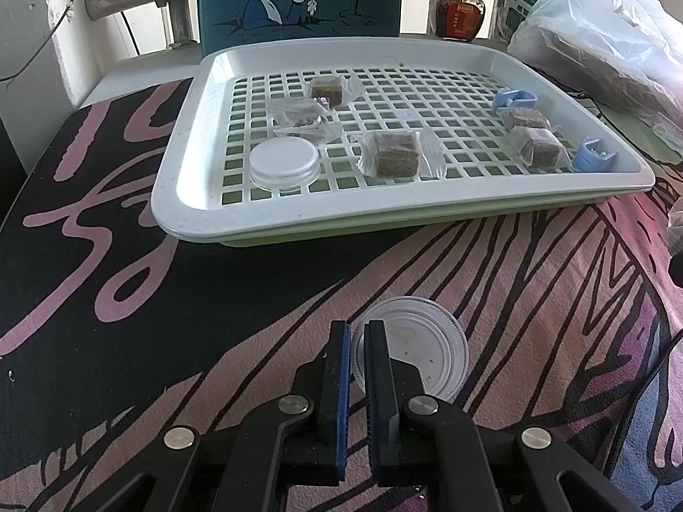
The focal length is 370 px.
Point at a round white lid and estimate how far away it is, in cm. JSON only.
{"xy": [279, 162], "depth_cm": 19.2}
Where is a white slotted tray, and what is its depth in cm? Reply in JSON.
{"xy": [436, 84], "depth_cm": 31.4}
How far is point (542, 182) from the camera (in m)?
0.168
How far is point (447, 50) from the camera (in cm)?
34.5
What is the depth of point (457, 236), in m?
0.192
